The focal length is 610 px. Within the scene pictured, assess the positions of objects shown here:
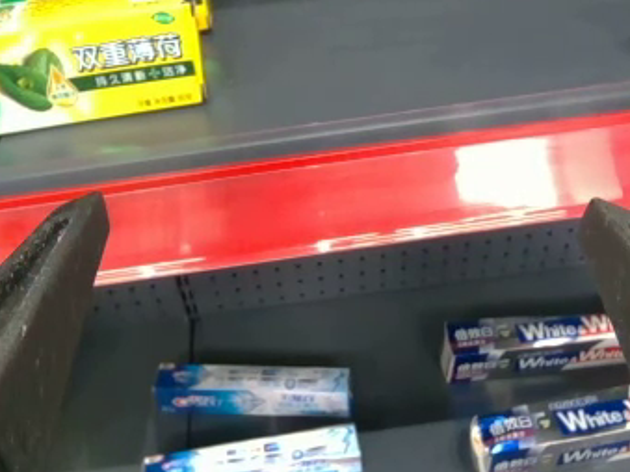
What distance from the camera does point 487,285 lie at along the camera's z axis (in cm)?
70.4

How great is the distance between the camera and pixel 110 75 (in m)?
0.26

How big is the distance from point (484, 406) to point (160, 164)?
1.548ft

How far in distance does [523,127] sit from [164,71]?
0.15 metres

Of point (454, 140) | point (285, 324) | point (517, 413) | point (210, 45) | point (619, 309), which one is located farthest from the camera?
point (285, 324)

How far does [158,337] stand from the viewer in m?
0.66

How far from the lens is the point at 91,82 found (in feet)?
0.86

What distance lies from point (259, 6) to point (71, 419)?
457mm

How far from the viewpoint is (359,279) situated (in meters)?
0.70

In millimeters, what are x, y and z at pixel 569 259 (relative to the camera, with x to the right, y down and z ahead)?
(301, 28, 727)

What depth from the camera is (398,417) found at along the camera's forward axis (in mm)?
598

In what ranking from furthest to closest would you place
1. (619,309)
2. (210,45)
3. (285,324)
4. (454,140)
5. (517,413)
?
(285,324), (517,413), (210,45), (454,140), (619,309)

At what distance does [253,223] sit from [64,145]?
0.293 ft

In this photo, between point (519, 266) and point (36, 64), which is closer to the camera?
point (36, 64)

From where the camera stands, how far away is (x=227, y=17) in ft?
1.10

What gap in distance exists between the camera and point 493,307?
0.68 metres

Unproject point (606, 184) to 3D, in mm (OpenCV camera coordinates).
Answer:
(125, -22, 264)

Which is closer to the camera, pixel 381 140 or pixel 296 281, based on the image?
pixel 381 140

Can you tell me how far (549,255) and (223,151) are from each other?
57.4 cm

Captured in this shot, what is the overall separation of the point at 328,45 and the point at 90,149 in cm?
13.4

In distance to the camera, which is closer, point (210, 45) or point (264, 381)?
point (210, 45)

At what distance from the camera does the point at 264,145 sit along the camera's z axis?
9.56 inches

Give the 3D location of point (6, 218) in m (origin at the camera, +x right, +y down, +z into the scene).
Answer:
(-0.122, -0.007, 0.236)
